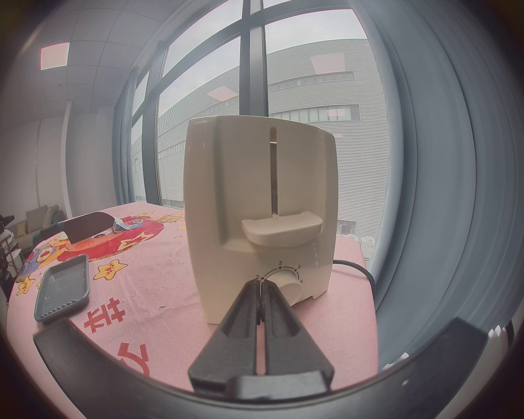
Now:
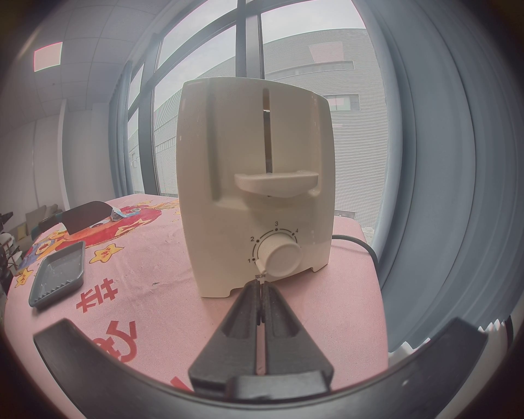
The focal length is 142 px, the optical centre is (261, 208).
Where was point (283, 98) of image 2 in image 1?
[290, 136]
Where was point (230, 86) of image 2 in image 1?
[237, 125]
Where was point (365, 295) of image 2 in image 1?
[361, 322]
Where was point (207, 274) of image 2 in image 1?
[213, 305]
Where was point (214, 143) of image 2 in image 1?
[221, 189]
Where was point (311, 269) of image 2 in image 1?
[311, 297]
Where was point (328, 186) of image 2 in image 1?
[331, 221]
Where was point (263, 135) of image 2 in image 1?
[269, 177]
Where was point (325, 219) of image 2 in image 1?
[326, 253]
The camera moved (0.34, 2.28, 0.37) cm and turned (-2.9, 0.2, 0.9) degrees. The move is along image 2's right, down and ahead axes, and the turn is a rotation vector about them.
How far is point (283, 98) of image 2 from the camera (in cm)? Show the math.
Same point in image 1: (290, 136)
Lens distortion: too large to triangulate
Estimated depth ≈ 8.3 cm
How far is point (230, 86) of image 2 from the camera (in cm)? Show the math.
Same point in image 1: (237, 125)
Lens distortion: too large to triangulate
Estimated depth ≈ 7.0 cm
